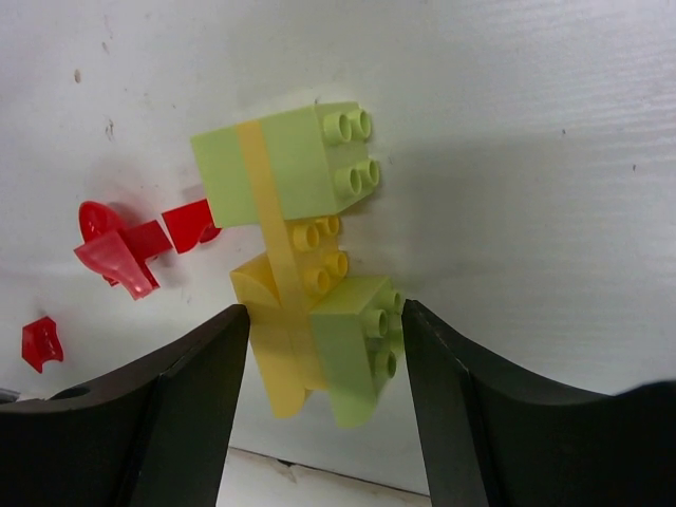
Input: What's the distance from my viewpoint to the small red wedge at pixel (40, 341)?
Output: approximately 27.3 centimeters
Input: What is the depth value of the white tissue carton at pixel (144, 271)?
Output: This image doesn't seem to have a white tissue carton in it.
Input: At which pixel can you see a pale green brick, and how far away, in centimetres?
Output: (279, 165), 12.4 centimeters
